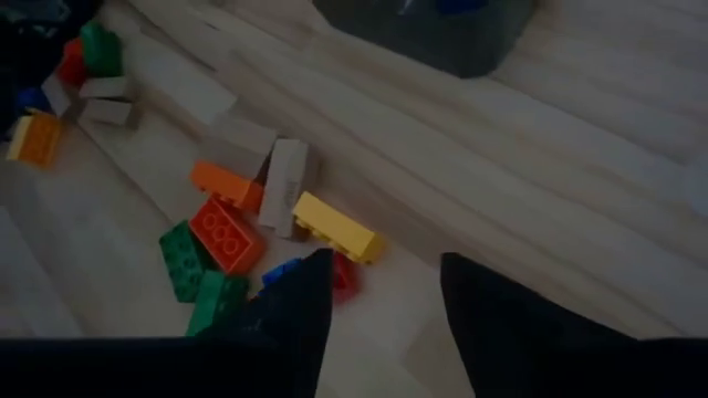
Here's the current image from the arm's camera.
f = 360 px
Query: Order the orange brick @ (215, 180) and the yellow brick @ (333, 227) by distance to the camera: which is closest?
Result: The yellow brick
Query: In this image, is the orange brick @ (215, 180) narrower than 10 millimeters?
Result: Nope
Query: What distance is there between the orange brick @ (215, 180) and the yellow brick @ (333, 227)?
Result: Roughly 0.119 meters
